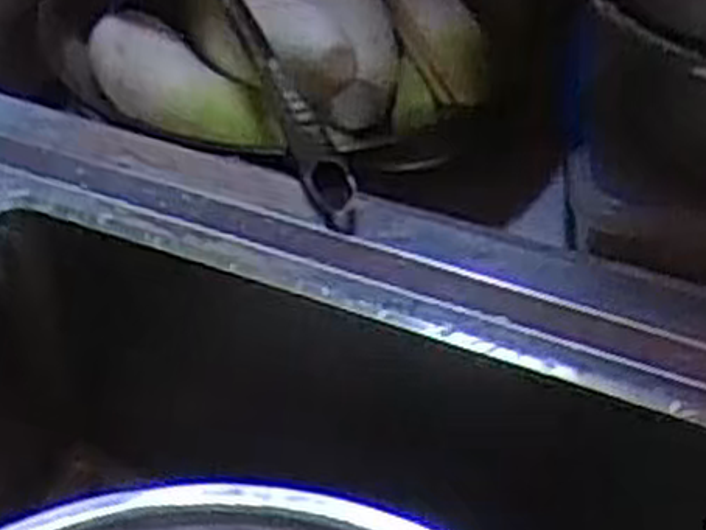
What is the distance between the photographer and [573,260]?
2.099 ft

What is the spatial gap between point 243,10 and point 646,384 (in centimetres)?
40.2

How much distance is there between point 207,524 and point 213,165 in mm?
212

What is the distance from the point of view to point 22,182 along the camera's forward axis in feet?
2.33

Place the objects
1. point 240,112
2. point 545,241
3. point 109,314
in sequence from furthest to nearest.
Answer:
point 240,112 > point 109,314 > point 545,241

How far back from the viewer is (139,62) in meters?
0.90

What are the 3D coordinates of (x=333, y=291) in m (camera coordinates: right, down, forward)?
(-0.010, 0.015, 0.641)

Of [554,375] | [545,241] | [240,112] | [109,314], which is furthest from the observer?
[240,112]

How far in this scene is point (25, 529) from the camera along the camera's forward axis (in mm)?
656

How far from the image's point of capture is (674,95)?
2.023 feet

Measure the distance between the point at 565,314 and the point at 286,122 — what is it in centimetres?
20.9

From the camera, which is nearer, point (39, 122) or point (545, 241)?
point (545, 241)

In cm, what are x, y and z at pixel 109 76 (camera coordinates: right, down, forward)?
(-18.6, -14.3, 91.7)

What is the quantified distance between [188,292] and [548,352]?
0.21 meters

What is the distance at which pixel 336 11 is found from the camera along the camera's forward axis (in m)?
0.85

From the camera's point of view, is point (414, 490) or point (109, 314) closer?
point (414, 490)

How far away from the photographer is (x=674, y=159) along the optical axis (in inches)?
25.58

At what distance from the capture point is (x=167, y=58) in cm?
88.8

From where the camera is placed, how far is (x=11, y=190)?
707 mm

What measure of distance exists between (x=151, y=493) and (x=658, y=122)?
350 mm

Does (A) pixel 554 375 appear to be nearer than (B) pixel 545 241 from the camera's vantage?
Yes

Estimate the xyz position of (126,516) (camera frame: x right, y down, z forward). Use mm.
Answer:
(-130, 145, 666)

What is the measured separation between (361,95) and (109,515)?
370 mm
